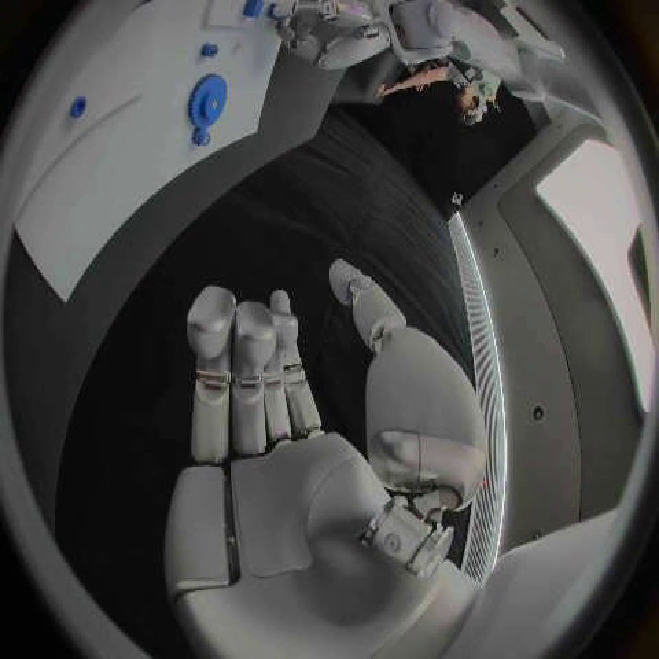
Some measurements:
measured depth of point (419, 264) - 133 centimeters.
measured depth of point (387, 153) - 205 centimeters.
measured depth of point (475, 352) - 142 centimeters.
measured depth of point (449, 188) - 208 centimeters.
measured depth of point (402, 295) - 106 centimeters.
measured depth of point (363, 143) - 172 centimeters.
